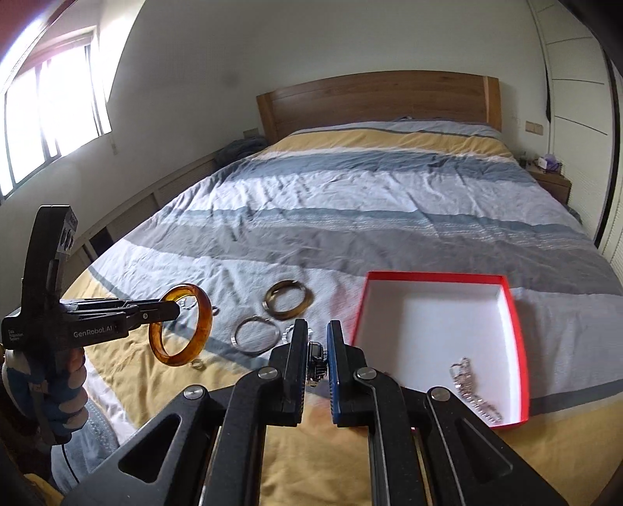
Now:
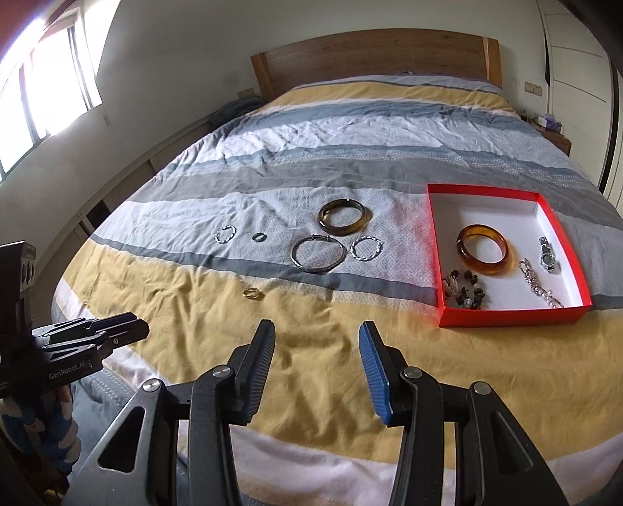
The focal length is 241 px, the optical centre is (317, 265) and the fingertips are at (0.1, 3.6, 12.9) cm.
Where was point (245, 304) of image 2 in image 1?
[190, 372]
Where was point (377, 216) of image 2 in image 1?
[317, 303]
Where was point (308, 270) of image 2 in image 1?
[243, 352]
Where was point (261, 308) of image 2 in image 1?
[201, 378]
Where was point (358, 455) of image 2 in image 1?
out of view
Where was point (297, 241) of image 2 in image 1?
[242, 321]
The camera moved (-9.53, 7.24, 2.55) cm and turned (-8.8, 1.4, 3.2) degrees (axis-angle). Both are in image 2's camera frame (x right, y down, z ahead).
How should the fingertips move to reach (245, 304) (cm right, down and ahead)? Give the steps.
In image 1: (190, 372)
Lens distortion: too large to triangulate
Depth by eye ≈ 27.6 cm
Right of the camera ≈ -8.5 cm
Down from the camera ≈ 4.7 cm
From the fingertips = (right, down, depth) − fingertips = (-8.5, 4.7, 27.6) − (0.1, 3.6, 12.9) = (-8.6, 1.1, 14.7) cm
Between the fingers? no
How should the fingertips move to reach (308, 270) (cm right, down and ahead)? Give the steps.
In image 1: (243, 352)
Lens distortion: too large to triangulate
Depth by eye ≈ 29.8 cm
Right of the camera = (x − centre x) × depth / focal length = (308 − 317) × 29.8 / 241 = -1.1 cm
Down from the camera = (y − centre y) × depth / focal length = (270 − 265) × 29.8 / 241 = 0.6 cm
From the fingertips = (right, down, depth) − fingertips = (-1.1, 0.6, 29.8) − (0.1, 3.6, 12.9) = (-1.2, -3.0, 16.9) cm
Between the fingers? no
